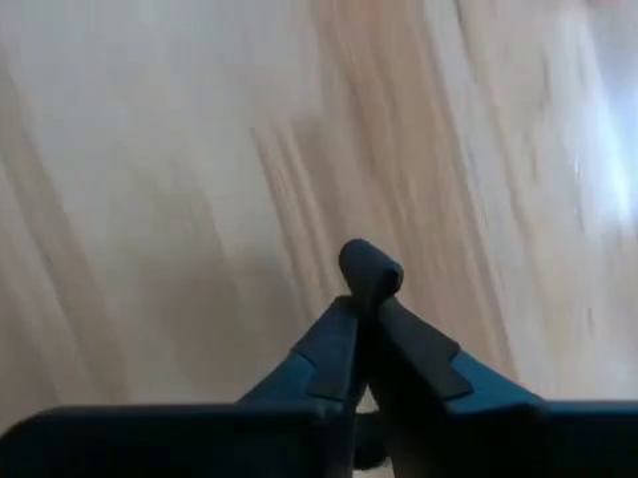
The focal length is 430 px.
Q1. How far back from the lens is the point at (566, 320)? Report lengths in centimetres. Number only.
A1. 14.3

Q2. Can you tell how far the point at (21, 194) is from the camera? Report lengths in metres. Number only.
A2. 0.109

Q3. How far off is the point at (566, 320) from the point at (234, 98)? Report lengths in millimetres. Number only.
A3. 127

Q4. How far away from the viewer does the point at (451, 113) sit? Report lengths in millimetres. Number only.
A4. 131

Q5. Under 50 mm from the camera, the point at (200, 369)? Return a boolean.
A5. false

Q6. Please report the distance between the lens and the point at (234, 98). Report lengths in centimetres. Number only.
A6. 11.8

